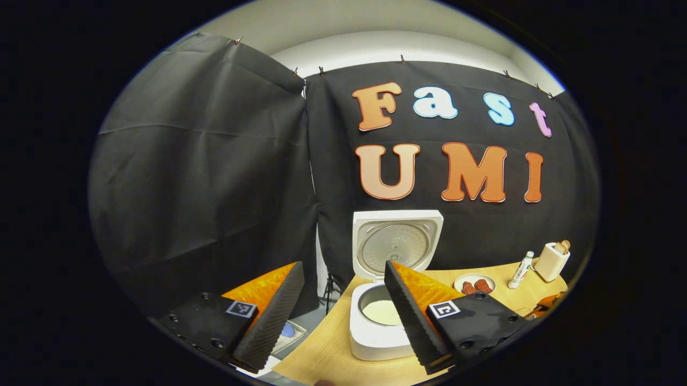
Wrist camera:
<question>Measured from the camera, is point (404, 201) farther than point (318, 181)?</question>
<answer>no</answer>
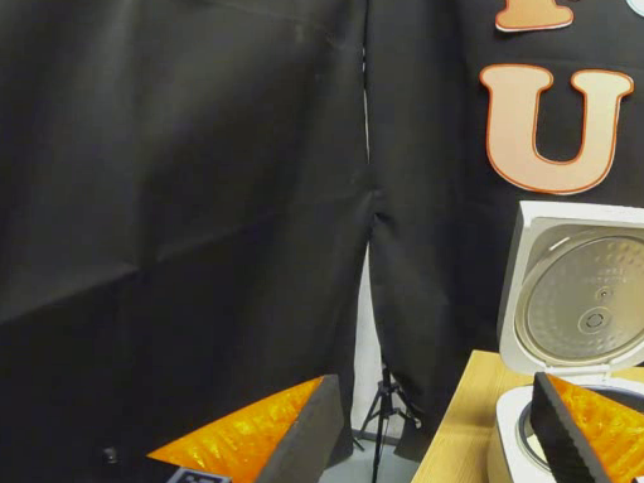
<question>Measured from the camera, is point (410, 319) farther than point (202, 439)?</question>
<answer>yes</answer>
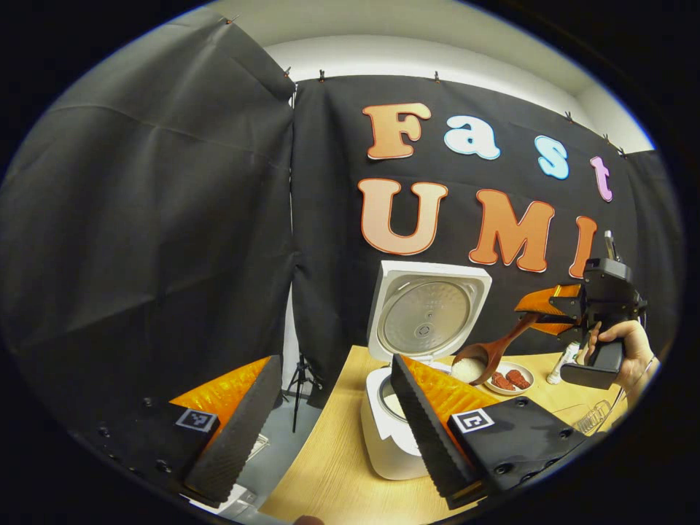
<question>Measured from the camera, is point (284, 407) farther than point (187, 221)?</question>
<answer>yes</answer>
